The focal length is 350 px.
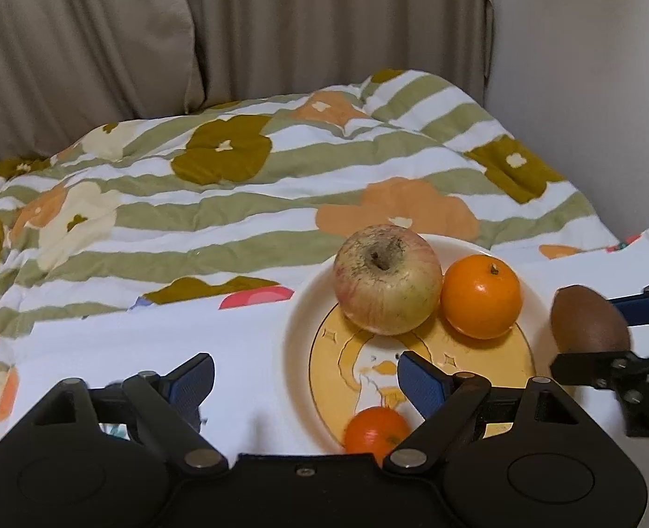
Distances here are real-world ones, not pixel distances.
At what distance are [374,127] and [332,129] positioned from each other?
107 millimetres

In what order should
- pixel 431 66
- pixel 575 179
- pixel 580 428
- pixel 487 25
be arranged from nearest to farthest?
1. pixel 580 428
2. pixel 575 179
3. pixel 487 25
4. pixel 431 66

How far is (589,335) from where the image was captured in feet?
0.460

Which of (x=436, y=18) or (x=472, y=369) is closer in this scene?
(x=472, y=369)

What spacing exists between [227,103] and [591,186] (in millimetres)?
1153

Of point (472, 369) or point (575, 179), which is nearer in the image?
point (472, 369)

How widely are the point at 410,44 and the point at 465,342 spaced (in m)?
1.190

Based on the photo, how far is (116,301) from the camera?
52.0 centimetres

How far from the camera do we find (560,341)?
6.15 inches

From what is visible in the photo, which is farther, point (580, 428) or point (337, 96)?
point (337, 96)

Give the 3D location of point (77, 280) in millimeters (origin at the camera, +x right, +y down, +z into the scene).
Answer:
(-479, 28, 553)

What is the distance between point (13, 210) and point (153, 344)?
92.2 centimetres

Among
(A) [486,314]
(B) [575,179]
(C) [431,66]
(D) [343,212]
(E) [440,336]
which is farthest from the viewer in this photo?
(C) [431,66]

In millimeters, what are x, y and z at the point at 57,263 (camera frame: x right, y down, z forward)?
(-574, -9, 589)

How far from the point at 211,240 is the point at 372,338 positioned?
0.447m

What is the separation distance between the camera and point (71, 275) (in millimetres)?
561

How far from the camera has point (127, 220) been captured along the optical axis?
0.628 m

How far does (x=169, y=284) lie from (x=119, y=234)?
0.598ft

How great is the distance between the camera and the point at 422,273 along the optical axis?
205 mm

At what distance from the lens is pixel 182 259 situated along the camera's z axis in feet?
1.924

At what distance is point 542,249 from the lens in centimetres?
32.8

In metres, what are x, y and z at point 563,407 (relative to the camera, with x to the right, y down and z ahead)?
(0.068, 0.039, 0.074)

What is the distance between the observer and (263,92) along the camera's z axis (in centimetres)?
108.4
